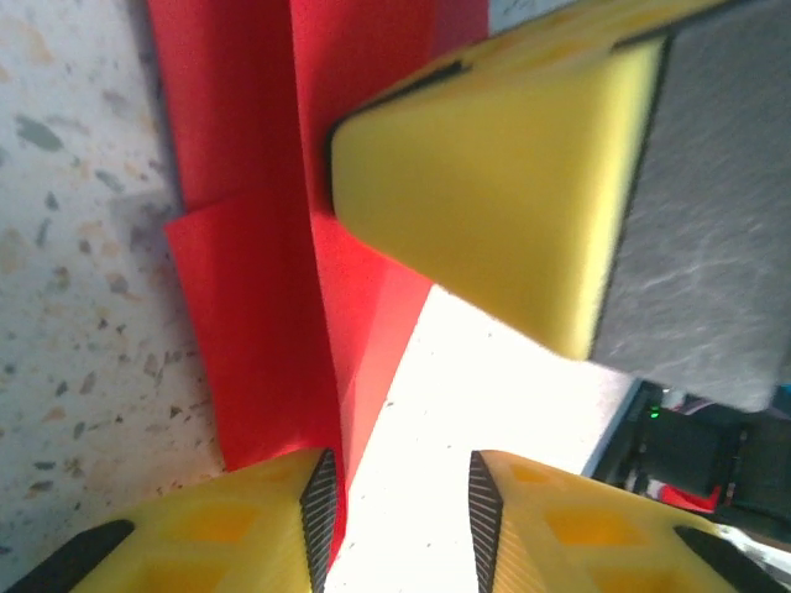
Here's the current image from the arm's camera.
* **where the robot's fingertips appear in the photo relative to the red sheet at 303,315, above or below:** Below
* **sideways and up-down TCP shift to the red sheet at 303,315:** Left 0.7 inches, then up 1.1 inches
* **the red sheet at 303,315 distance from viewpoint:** 3.5 inches
